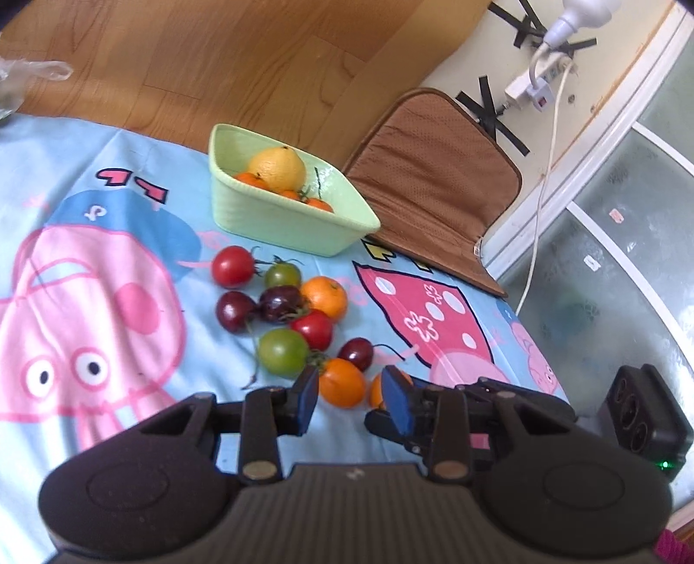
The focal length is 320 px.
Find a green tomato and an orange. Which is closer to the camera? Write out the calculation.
Green tomato: pixel (283, 349), depth ≈ 17.7 cm
Orange: pixel (324, 294), depth ≈ 22.7 cm
Depths: 17.7 < 22.7
Closer: green tomato
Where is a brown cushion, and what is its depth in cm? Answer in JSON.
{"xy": [434, 179], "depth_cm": 52.6}
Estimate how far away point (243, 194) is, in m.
0.224
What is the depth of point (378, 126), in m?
0.433
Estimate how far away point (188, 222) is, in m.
0.235
